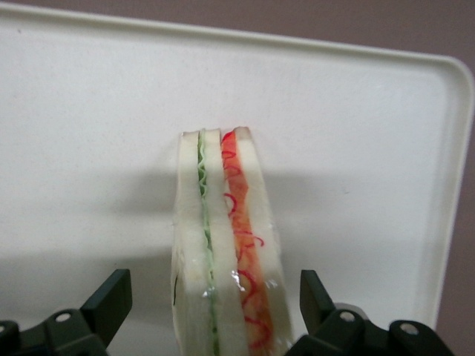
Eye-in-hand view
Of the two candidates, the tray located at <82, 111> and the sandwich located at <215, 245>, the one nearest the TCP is the sandwich.
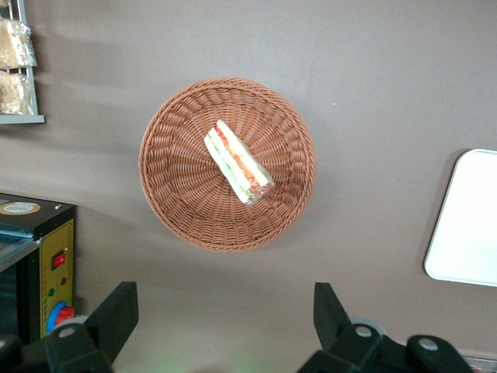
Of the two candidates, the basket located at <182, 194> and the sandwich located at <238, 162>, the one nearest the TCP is the sandwich.
